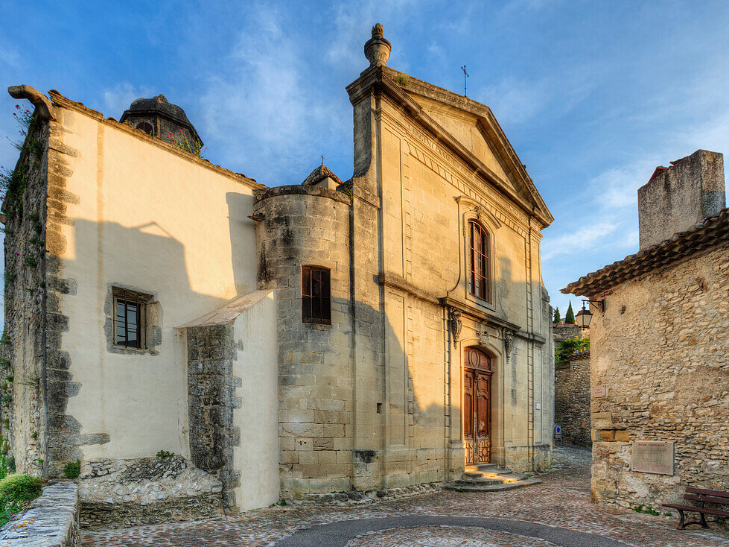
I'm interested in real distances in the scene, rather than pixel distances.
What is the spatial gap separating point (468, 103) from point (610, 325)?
22.9 ft

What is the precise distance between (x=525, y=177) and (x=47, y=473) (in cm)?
1388

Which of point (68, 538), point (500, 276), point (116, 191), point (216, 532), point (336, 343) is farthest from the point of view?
point (500, 276)

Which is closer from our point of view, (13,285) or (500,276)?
(13,285)

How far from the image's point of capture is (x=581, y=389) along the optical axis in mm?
20780

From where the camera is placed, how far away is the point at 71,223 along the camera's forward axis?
6.99 meters

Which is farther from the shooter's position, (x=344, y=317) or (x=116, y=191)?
(x=344, y=317)

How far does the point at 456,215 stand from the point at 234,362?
7108 mm

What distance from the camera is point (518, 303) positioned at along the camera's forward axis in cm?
1498

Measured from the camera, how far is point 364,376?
364 inches

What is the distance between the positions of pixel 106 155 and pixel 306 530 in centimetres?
589

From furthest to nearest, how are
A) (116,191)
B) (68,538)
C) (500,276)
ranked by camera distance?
(500,276), (116,191), (68,538)

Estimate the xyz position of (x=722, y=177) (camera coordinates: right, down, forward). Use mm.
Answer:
(7307, -1952, 10627)

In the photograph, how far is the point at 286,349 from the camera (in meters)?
8.68

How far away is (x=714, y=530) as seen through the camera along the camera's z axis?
6488 millimetres

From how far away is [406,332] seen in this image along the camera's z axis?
10.3 metres

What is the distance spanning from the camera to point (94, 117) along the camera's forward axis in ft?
24.3

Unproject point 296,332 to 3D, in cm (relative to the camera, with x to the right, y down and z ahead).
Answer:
(-113, 98, 871)

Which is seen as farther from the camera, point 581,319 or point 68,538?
point 581,319

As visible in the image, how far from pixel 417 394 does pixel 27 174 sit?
7.88 meters

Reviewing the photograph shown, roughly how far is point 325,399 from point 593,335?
492 cm

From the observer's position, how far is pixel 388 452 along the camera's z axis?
9.42m

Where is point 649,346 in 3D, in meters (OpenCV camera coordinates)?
(4.39, 1.12, 8.02)
